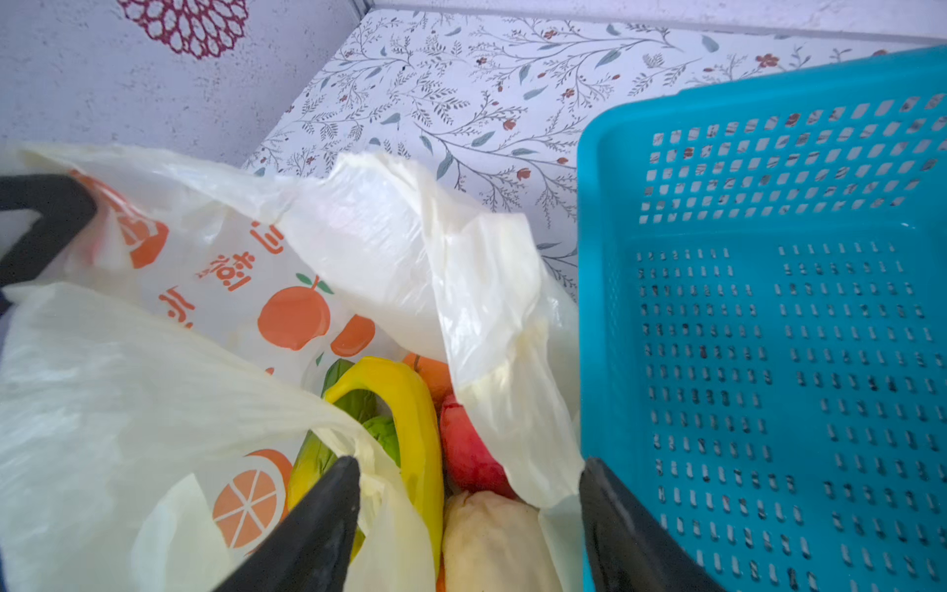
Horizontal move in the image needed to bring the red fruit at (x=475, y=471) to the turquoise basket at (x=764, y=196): right.
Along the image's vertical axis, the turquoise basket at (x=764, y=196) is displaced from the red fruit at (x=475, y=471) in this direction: up.
